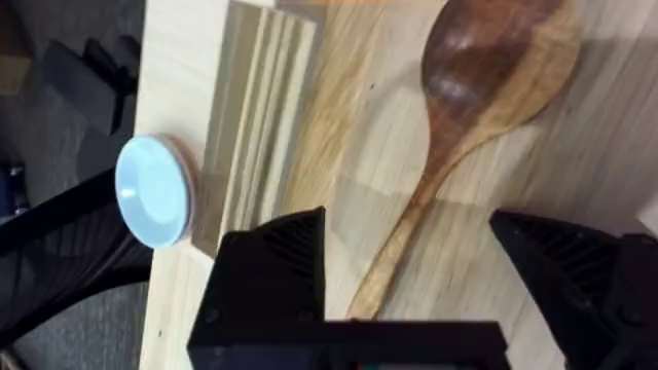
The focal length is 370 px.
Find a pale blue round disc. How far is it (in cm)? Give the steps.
Pixel: (152, 191)
Endpoints: (136, 137), (168, 246)
Size in pixels = √((168 − 136)² + (246 − 137)²) = 114 px
Actual size ≈ 7.8 cm
Depth = focal length × actual size ÷ size in pixels = 370 × 7.8 ÷ 114 = 25.3 cm
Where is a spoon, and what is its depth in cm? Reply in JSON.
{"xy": [483, 62], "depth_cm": 18.7}
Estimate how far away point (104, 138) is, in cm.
112.0
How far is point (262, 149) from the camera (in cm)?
26.4
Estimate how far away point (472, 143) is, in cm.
19.8
